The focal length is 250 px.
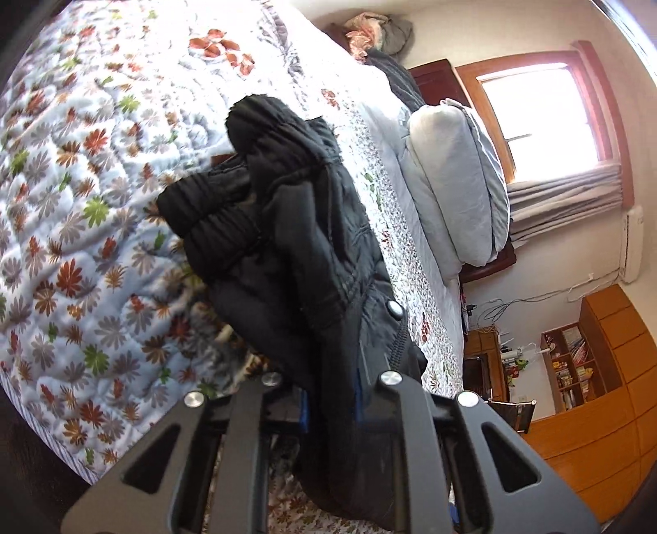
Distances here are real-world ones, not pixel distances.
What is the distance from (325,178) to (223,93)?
128 mm

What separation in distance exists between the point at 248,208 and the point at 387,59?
180.8 cm

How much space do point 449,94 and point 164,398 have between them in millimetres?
2113

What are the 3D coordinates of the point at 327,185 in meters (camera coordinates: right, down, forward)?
(-0.001, -0.032, 0.093)

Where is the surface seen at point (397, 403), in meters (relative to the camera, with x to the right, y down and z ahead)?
(0.021, 0.041, 0.069)

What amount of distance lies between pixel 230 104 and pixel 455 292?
1.657 metres

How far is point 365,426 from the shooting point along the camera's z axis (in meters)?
0.065

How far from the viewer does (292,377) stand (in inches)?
3.25

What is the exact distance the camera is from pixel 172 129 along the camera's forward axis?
4.02 inches

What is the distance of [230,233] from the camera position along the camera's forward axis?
0.283 feet

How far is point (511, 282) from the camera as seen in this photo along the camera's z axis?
2.002 metres

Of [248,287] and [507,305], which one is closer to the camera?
[248,287]

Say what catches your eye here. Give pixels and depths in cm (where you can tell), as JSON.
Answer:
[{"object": "quilt", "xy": [82, 197]}, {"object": "pants", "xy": [296, 230], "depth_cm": 8.4}, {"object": "silver snap button", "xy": [396, 309]}]

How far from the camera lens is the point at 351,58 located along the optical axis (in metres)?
0.858

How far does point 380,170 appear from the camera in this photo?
680mm

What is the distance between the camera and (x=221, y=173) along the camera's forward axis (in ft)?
0.320

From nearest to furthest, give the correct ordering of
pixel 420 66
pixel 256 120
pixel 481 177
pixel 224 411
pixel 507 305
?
pixel 224 411 < pixel 256 120 < pixel 481 177 < pixel 420 66 < pixel 507 305

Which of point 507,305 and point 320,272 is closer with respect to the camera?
point 320,272
